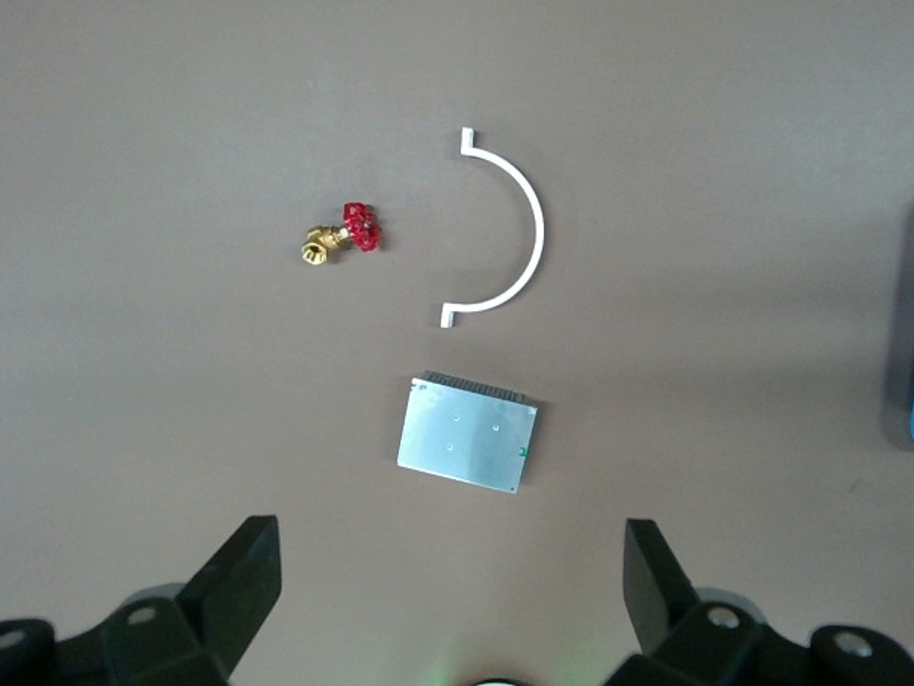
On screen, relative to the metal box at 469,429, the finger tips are lower.
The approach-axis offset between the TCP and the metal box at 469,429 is 17.1 in.
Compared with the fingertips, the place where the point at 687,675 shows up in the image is lower.
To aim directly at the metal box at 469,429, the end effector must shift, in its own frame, down.
